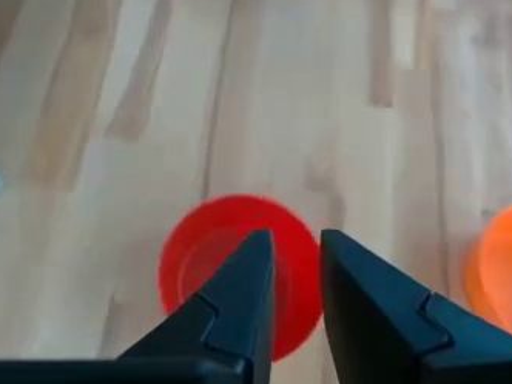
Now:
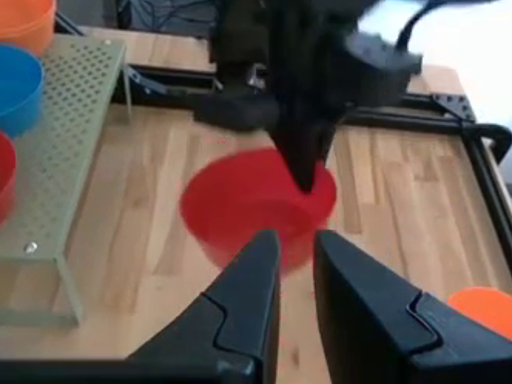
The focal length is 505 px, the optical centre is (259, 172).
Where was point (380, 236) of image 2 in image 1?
[414, 114]
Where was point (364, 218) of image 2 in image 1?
[397, 87]
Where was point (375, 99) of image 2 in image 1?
moved
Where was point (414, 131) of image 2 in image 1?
out of view
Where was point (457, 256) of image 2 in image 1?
[508, 153]
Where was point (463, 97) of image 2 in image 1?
out of view
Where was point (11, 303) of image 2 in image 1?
out of view
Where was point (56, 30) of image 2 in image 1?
out of view
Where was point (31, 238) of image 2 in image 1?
out of view
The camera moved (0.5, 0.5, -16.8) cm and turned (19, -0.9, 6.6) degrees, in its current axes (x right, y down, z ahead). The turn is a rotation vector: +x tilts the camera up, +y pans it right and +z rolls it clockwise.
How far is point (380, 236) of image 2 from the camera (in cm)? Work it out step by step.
Match in image 1: (414, 114)
Lens distortion: small
Corrected for the turn = (414, 114) rotated by (-19, 0.9, -6.6) degrees = (427, 265)
Shift in x = 427 - 380 = 47 px
Pixels from centre = 427 - 259 = 168 px
Depth = (focal length × move right - pixels from centre × move ahead) / shift = (505 × 0.5 - 168 × (-16.8)) / 47 = (252.5 - (-2822.4)) / 47 = 3074.9 / 47 = 65.4 cm
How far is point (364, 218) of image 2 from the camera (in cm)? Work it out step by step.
Match in image 1: (397, 87)
Lens distortion: small
Corrected for the turn = (397, 87) rotated by (-19, 0.9, -6.6) degrees = (404, 240)
Shift in x = 404 - 364 = 40 px
Pixels from centre = 404 - 259 = 145 px
Depth = (focal length × move right - pixels from centre × move ahead) / shift = (505 × 0.5 - 145 × (-16.8)) / 40 = (252.5 - (-2436)) / 40 = 2688.5 / 40 = 67.2 cm
